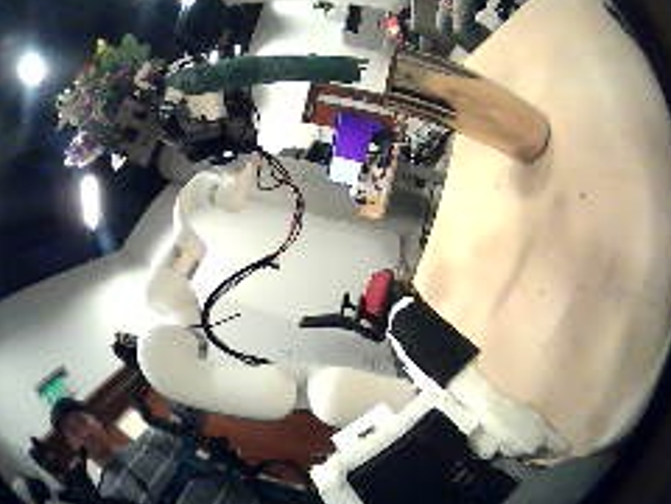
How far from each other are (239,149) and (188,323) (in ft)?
1.150

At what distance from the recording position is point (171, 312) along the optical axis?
31.6 centimetres

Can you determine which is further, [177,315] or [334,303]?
[334,303]

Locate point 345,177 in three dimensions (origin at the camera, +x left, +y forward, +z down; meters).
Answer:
(-0.124, 2.302, -0.815)

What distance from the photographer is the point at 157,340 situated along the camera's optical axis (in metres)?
0.264

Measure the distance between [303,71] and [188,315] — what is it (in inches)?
17.37

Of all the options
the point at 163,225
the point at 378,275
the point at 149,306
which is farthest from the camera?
the point at 163,225

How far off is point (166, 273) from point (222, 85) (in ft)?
1.137

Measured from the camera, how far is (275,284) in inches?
94.07

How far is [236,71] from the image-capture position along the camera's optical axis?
18.3cm

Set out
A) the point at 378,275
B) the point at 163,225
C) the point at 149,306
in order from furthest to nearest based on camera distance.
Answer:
the point at 163,225
the point at 378,275
the point at 149,306

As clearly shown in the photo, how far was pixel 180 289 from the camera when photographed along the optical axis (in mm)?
340

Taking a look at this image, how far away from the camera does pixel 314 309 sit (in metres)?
2.319

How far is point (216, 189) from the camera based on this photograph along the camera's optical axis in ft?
1.507

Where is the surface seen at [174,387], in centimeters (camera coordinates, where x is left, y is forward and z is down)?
(24.8, 25.4, 23.3)

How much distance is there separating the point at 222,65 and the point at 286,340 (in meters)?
2.235

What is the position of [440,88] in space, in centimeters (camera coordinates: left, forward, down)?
(-15.8, 23.6, -22.1)

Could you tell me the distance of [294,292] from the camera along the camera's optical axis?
238.5 centimetres

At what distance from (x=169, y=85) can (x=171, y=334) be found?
1.244 feet

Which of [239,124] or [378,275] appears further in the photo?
[378,275]

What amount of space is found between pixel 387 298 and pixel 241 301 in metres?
1.531

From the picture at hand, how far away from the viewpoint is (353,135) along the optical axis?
2.001m

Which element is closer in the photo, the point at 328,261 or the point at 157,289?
the point at 157,289
